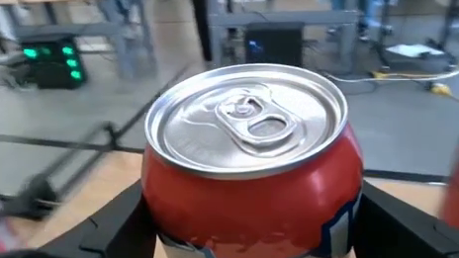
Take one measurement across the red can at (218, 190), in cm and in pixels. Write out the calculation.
True size ≈ 5.7 cm
Opposite edges: (142, 190), (360, 190)
Size in the image = 360 − 142 = 218 px
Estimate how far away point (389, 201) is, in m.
0.088
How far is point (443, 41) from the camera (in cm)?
288.3
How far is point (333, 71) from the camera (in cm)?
271.7
